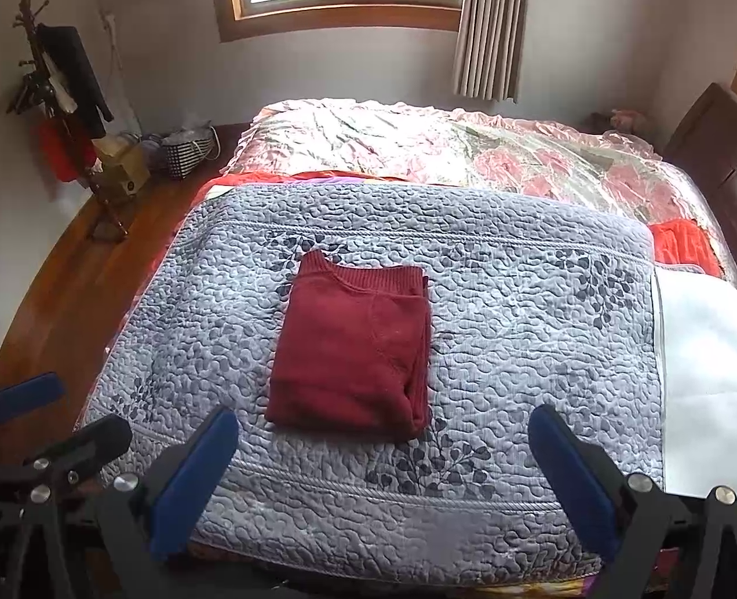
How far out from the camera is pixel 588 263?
597 millimetres

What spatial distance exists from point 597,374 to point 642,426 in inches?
5.54

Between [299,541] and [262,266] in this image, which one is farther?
[262,266]

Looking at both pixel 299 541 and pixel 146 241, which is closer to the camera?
pixel 299 541

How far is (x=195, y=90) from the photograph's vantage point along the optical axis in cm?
190.0

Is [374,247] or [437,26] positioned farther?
[437,26]

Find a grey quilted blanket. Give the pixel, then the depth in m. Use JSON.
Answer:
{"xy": [526, 349], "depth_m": 0.537}

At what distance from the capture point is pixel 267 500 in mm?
453

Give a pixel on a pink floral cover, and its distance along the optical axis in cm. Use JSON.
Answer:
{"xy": [467, 145], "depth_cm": 126.3}

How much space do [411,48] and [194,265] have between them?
1698mm

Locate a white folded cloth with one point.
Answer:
[714,361]

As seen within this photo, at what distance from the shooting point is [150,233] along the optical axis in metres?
1.837

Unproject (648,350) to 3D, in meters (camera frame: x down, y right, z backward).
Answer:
(0.095, 0.547, -0.535)

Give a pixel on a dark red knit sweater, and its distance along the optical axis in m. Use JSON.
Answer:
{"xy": [354, 352], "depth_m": 0.514}

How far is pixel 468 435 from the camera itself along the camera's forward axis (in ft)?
1.555

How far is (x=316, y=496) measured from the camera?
0.451 m

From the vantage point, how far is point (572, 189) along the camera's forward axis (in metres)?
1.085

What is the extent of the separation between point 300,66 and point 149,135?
4.213ft

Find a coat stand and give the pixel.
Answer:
[36,49]

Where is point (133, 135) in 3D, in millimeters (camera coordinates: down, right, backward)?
(-1263, -1802, -2067)

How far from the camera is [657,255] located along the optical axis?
31.03 inches

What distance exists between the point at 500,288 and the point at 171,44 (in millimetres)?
2440
